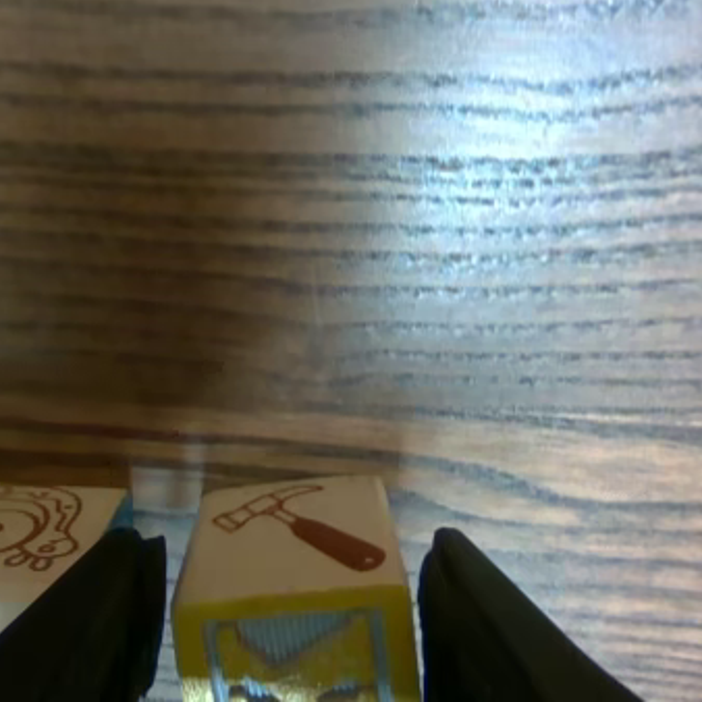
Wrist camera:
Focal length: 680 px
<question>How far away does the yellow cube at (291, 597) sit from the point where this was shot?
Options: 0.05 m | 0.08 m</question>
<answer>0.08 m</answer>
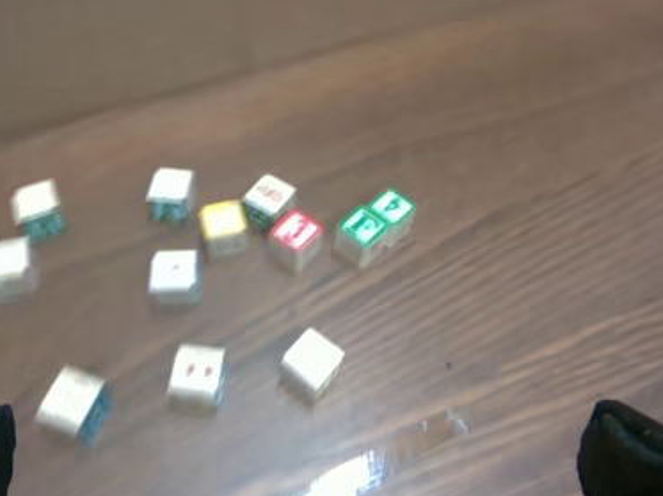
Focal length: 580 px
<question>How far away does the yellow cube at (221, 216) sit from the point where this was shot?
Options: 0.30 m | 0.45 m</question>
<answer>0.45 m</answer>
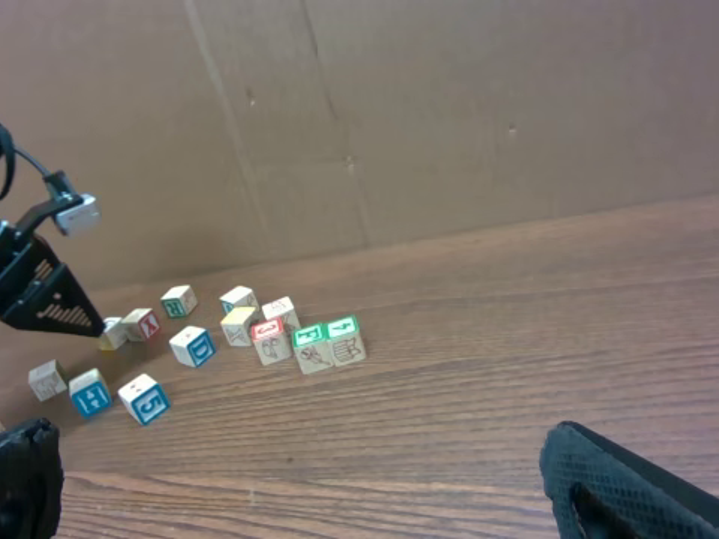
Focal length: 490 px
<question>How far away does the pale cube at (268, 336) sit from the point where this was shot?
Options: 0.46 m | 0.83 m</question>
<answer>0.46 m</answer>
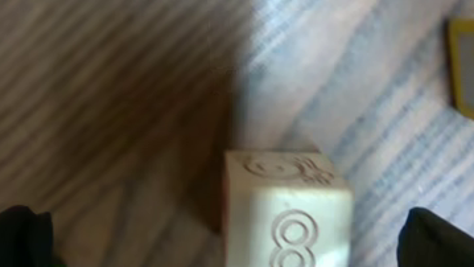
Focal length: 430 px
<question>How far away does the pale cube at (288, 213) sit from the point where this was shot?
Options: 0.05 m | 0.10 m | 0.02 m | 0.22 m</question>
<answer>0.10 m</answer>
